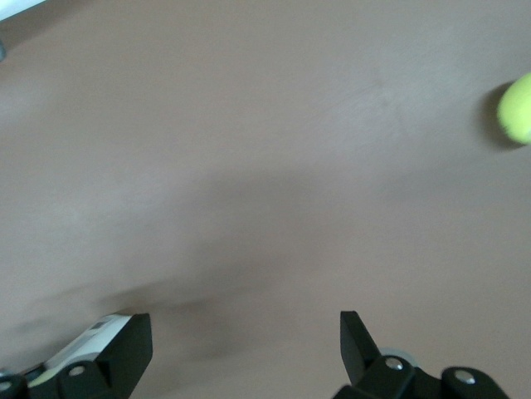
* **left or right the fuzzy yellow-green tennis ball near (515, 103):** Right.
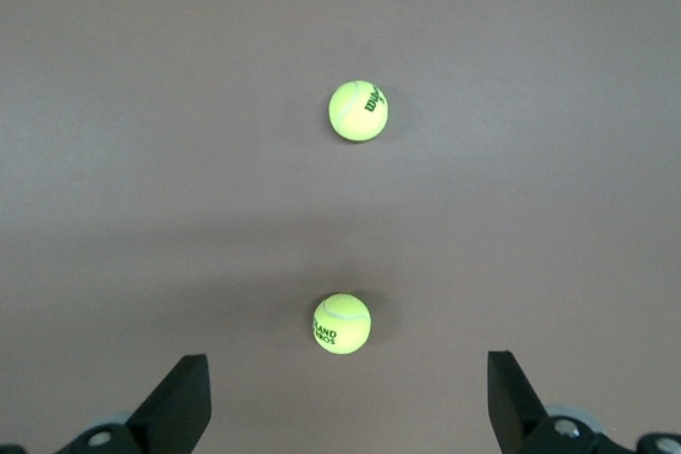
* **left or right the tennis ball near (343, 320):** Left.
